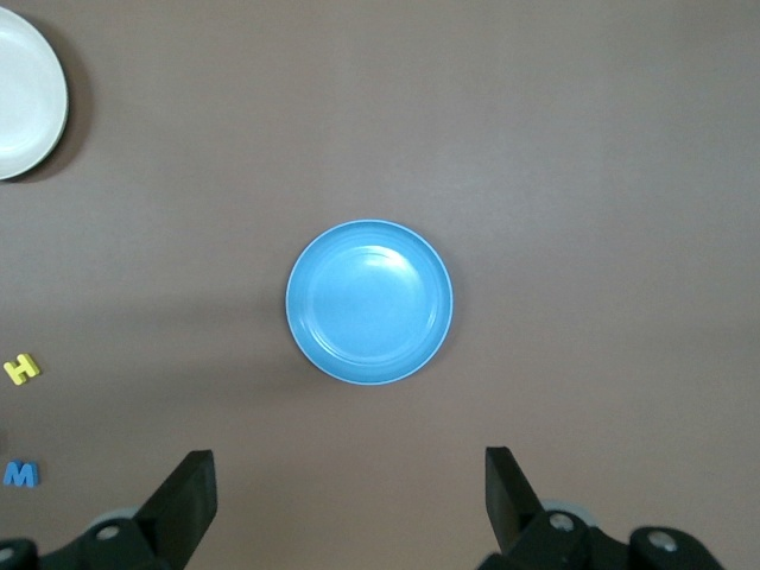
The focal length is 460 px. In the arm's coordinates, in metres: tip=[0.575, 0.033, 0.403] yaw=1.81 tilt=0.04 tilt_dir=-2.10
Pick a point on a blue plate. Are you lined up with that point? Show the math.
Blue plate: pixel (371, 296)
Where the gripper would land: (380, 307)
Gap right in the image: about -0.012 m
Gap up in the image: about 0.015 m
Image right, in the arm's axes = (cos(yaw), sin(yaw)) = (cos(1.81), sin(1.81)) = (-0.237, 0.972)
Image up, in the arm's axes = (-sin(yaw), cos(yaw)) = (-0.972, -0.237)
Move = gap right * image right + gap up * image up = -0.012 * (-0.237, 0.972) + 0.015 * (-0.972, -0.237) = (-0.012, -0.015) m
New position = tip + move = (0.575, 0.033) + (-0.012, -0.015) = (0.563, 0.018) m
Distance to move = sqrt((-0.012)^2 + (-0.015)^2) = 0.019 m
Lined up (within 0.02 m)? 0.019 < 0.02, so yes
